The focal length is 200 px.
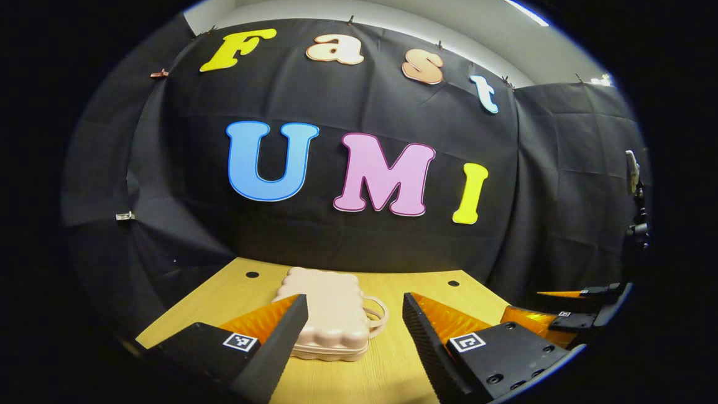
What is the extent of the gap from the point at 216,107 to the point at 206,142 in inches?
6.14

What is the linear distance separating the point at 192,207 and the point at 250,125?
44.2 centimetres

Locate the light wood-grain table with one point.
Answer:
(357,375)

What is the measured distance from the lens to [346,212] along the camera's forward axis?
2.357 ft

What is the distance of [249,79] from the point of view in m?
0.532

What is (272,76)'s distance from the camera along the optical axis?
0.545m

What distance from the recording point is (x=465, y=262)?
2.525ft

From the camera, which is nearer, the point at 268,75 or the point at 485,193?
the point at 268,75

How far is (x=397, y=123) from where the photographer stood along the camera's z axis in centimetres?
67.8

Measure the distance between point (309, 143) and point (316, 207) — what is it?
25.5 cm

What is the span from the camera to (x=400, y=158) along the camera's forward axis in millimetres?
691

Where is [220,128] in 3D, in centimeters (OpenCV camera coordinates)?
(-50.6, -30.7, 55.4)

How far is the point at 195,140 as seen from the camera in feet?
1.768

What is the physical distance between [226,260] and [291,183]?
0.507 m

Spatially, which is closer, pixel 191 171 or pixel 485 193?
pixel 191 171

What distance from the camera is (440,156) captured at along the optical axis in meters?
0.719

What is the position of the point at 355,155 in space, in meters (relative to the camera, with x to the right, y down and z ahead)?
(-0.013, -0.183, 0.675)
